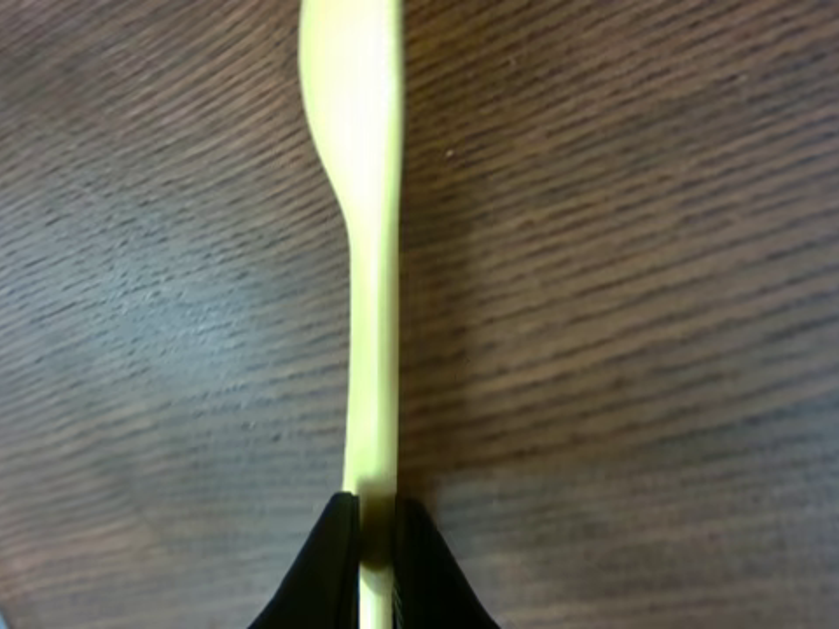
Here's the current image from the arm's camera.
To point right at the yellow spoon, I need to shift 0 inches to the left and 3 inches up.
